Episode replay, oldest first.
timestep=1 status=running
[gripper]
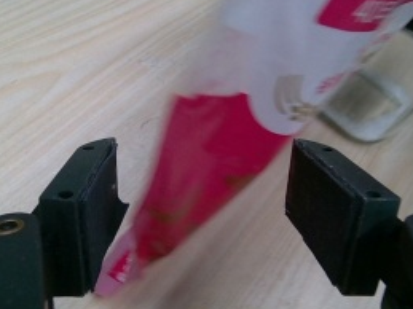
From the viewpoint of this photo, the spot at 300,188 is 10.3 centimeters away.
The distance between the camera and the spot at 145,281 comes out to 13.5 centimeters.
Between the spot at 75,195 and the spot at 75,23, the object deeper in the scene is the spot at 75,23.
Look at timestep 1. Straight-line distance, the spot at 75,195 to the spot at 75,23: 18.4 centimeters.
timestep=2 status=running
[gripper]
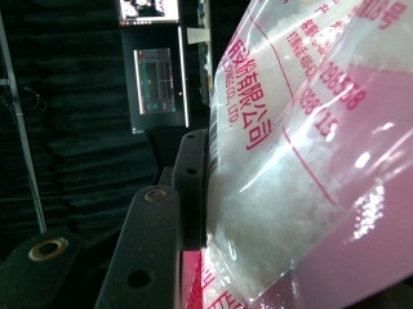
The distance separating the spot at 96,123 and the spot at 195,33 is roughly 98.6 centimeters.
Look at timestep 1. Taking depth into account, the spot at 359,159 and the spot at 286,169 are 4.7 centimeters apart.
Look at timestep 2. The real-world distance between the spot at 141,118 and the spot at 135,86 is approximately 17.9 centimeters.
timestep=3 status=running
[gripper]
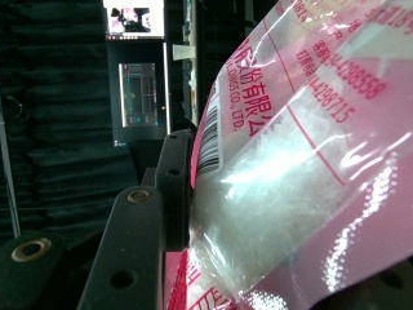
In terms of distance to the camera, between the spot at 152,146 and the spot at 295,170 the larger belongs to the spot at 152,146.
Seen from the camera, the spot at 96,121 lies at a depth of 188.4 centimeters.
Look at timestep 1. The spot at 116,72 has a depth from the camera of 20.2 centimeters.
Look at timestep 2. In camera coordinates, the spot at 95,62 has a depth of 184.7 centimeters.
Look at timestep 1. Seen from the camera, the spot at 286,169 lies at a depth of 18.4 centimeters.
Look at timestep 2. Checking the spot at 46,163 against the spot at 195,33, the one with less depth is the spot at 195,33.
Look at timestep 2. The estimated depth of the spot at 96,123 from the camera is 193.9 centimeters.
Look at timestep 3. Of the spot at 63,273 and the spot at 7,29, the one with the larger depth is the spot at 7,29.
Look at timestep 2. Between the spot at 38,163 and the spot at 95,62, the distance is 82.0 centimeters.
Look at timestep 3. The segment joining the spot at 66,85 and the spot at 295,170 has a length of 205.4 centimeters.
